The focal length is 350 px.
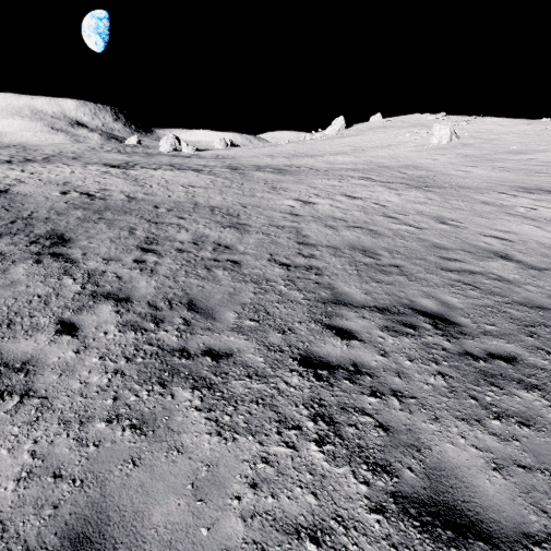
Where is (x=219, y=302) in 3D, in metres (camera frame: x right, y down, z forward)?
(-0.99, 0.48, 6.30)

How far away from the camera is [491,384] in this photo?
14.5 feet

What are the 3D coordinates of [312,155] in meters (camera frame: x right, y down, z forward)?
(4.84, -15.59, 45.00)

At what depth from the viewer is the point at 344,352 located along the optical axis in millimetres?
4934

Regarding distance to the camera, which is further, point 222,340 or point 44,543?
point 222,340

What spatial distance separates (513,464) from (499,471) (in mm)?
214

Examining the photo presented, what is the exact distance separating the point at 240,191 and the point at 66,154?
38372 millimetres

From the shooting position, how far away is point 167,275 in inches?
293

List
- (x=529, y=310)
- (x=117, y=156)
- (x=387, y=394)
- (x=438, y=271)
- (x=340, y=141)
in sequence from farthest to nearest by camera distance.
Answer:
(x=340, y=141) → (x=117, y=156) → (x=438, y=271) → (x=529, y=310) → (x=387, y=394)

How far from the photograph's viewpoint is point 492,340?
216 inches

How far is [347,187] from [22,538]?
21449 millimetres

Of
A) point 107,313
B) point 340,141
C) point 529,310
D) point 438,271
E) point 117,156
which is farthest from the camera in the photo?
point 340,141

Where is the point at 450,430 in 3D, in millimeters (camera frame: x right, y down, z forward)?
(1833, 1621, 3625)

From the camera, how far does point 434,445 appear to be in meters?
3.42

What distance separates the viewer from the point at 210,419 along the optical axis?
362 cm

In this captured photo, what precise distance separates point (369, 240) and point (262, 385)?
26.2ft

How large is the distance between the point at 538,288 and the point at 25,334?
9940mm

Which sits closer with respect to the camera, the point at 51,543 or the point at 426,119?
the point at 51,543

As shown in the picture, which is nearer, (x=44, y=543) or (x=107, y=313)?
(x=44, y=543)

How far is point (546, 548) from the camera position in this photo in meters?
2.55

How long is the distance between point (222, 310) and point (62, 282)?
328 cm

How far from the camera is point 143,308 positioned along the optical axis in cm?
593

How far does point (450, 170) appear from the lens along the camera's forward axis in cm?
2814
